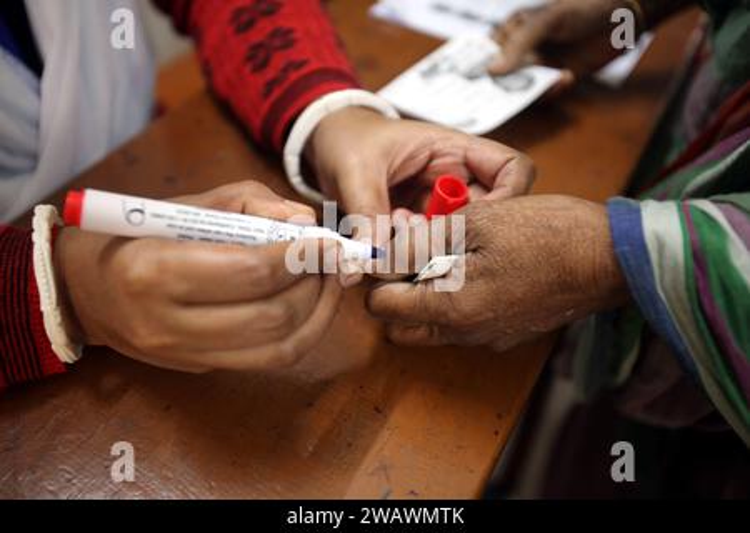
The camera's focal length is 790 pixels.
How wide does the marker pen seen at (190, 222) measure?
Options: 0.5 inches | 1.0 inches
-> 0.5 inches
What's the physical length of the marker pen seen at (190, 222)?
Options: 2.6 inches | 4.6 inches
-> 4.6 inches
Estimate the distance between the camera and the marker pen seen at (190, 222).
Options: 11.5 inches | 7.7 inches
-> 11.5 inches
